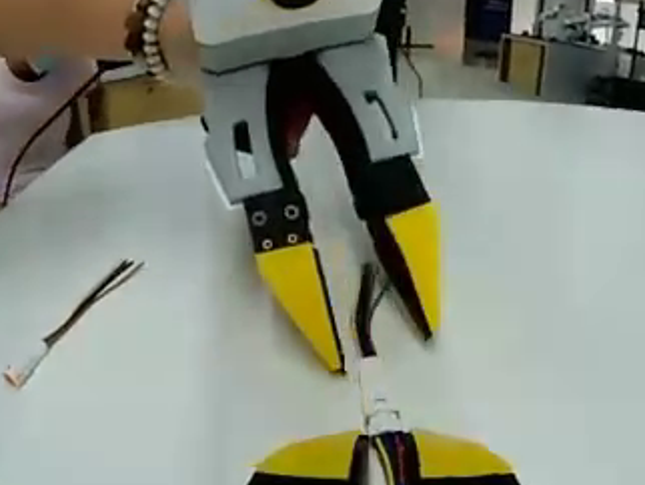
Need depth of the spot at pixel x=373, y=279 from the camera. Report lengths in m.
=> 0.197
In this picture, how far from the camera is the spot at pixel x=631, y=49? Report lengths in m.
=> 3.526
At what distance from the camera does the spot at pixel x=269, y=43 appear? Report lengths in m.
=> 0.154
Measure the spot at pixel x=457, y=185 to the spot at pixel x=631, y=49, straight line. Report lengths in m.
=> 5.179
